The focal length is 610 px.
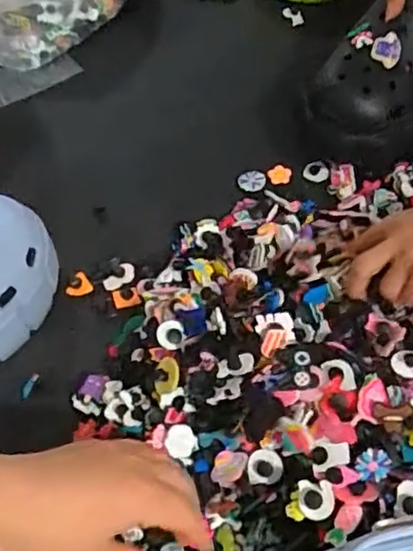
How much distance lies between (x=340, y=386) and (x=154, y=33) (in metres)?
0.571

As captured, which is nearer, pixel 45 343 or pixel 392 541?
pixel 392 541

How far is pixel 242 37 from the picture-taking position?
2.512 ft

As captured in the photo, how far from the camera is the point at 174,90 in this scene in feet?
2.455

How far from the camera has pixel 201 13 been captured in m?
0.803

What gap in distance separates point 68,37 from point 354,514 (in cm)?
63.0

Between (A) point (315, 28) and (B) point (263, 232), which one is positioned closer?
(B) point (263, 232)

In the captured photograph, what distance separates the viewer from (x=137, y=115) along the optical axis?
73.3 centimetres

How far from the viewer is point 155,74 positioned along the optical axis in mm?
770

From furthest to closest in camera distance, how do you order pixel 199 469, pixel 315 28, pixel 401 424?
pixel 315 28, pixel 199 469, pixel 401 424

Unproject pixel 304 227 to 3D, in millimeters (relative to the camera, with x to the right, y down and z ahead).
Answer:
(89, -43, 543)

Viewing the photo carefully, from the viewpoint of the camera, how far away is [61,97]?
754mm

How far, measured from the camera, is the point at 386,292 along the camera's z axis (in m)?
0.463

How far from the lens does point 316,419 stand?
41.7 cm

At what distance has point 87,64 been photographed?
771mm

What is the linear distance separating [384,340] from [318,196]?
19.3 cm

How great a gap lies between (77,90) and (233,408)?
0.480m

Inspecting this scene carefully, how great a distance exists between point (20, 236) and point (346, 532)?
0.349 metres

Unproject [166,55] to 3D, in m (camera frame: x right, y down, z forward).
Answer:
(-0.051, -0.283, 0.784)

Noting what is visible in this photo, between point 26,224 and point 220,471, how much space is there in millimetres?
268

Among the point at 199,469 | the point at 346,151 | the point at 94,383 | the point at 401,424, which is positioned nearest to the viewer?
the point at 401,424

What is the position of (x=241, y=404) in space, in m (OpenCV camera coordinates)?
(0.026, 0.096, 0.459)

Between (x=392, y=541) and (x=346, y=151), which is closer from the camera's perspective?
(x=392, y=541)
